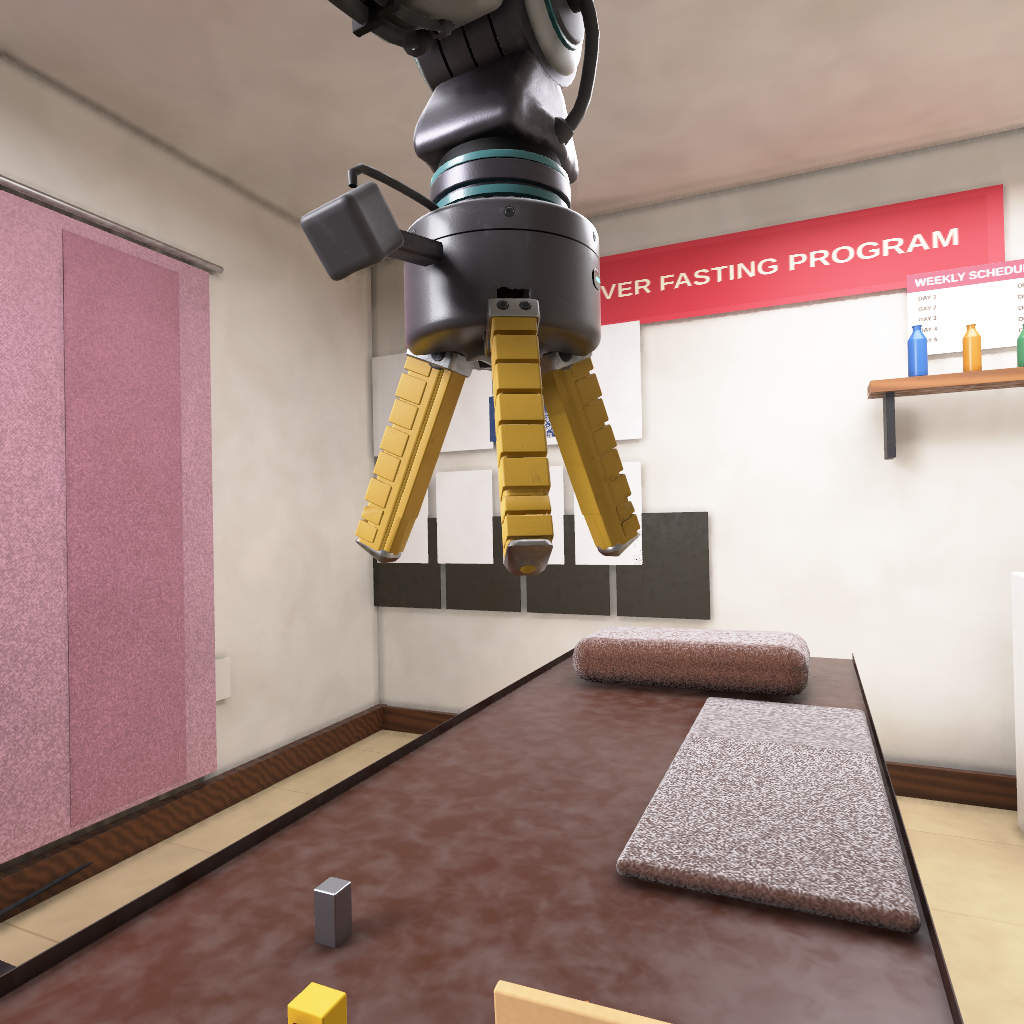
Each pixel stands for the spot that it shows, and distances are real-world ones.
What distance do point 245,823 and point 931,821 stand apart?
2.66 metres

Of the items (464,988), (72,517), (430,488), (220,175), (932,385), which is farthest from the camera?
(430,488)

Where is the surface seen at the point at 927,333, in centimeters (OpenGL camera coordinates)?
(171.9, 73.8, -279.0)

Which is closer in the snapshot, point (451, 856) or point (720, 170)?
point (451, 856)

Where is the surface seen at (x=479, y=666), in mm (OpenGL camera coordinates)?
(-176, -837, -3655)

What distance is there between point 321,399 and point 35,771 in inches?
80.46

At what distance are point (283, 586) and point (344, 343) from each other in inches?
54.25

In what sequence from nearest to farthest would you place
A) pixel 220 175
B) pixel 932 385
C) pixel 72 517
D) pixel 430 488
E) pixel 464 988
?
1. pixel 464 988
2. pixel 72 517
3. pixel 932 385
4. pixel 220 175
5. pixel 430 488

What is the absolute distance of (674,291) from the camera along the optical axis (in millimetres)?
3209

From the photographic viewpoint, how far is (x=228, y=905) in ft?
2.71

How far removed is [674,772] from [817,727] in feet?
1.35

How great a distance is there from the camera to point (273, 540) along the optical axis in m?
3.18

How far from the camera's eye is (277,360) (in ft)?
10.61

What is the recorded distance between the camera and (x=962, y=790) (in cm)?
271.6

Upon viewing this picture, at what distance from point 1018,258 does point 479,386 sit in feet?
7.90

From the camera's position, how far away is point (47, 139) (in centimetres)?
227.1

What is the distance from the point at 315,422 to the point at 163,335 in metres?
0.97

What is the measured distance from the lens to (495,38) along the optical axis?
0.28m

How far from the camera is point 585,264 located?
27.9 cm

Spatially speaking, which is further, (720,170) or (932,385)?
(720,170)

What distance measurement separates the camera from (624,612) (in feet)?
10.82

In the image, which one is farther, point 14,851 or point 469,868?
point 14,851

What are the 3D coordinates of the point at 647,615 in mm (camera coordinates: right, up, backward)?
(654, -499, -3254)
